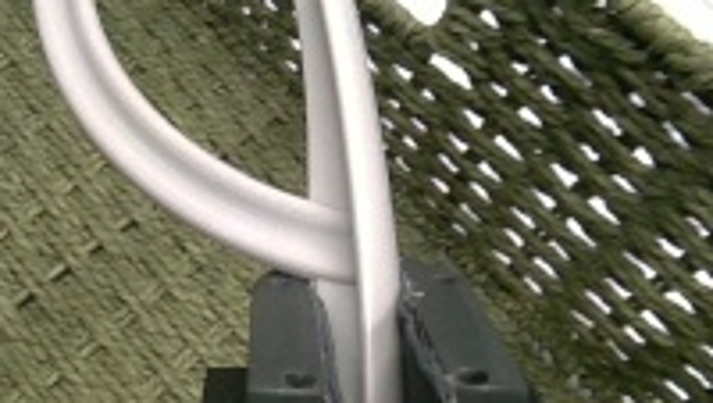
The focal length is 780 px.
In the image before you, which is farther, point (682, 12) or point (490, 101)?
point (682, 12)

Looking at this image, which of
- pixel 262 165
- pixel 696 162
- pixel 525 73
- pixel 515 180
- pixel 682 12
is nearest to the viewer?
pixel 696 162

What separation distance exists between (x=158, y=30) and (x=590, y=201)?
15.8 cm

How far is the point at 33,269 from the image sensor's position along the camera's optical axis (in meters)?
0.223

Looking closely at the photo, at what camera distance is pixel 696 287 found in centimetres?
19.1

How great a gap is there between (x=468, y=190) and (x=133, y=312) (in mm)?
106

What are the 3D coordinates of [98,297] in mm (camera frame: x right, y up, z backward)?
(-77, -29, -223)

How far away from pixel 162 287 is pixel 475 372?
0.168 meters

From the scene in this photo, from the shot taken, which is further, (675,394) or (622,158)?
(675,394)

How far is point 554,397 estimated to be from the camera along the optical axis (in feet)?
0.793

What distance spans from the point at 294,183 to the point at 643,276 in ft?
0.357

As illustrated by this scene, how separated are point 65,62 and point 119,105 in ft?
0.046

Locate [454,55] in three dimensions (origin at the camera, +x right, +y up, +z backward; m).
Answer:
(0.024, 0.037, -0.205)

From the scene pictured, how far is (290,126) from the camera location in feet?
0.867

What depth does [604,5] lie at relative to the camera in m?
0.166

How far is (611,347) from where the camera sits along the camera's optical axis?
230 mm

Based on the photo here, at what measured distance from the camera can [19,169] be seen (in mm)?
237

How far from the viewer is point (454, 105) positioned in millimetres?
216

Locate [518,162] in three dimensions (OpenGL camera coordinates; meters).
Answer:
(0.042, 0.010, -0.212)

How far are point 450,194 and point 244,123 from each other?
0.073 meters

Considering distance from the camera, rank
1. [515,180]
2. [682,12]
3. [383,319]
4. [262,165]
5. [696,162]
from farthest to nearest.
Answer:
[682,12]
[262,165]
[515,180]
[696,162]
[383,319]

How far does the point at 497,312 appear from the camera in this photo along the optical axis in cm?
25.3

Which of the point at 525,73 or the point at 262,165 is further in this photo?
the point at 262,165
